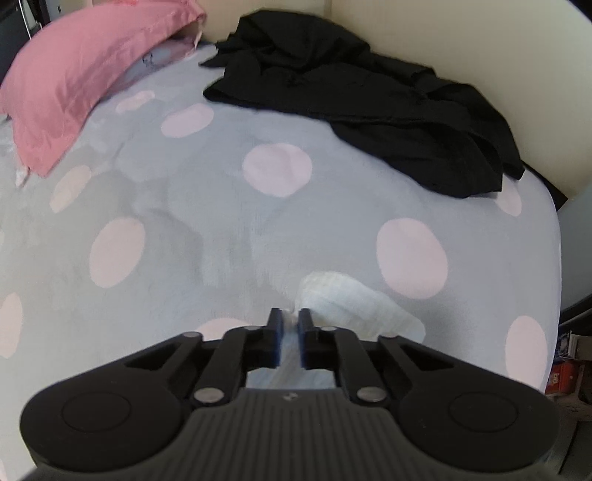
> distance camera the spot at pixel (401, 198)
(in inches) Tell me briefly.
9.3 inches or so.
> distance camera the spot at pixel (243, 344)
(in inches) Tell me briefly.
3.4 inches or so.
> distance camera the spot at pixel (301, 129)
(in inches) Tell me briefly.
11.2 inches or so.
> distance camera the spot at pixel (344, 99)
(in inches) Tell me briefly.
10.8 inches or so.
